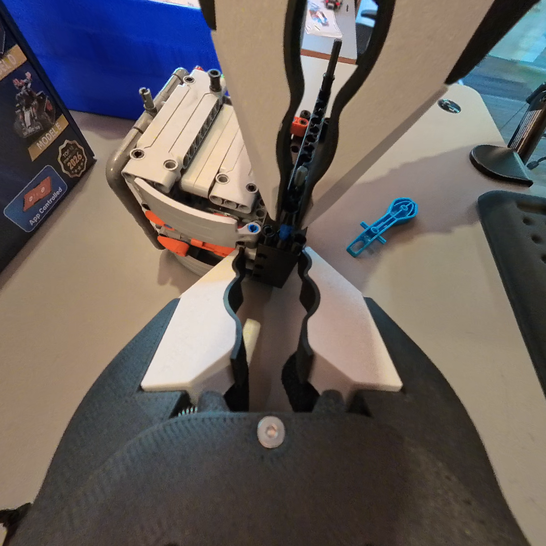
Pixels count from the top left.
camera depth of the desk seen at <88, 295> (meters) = 0.171
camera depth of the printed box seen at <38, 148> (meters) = 0.173
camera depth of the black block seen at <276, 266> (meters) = 0.139
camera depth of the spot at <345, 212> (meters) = 0.232
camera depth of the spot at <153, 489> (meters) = 0.041
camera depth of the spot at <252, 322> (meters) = 0.174
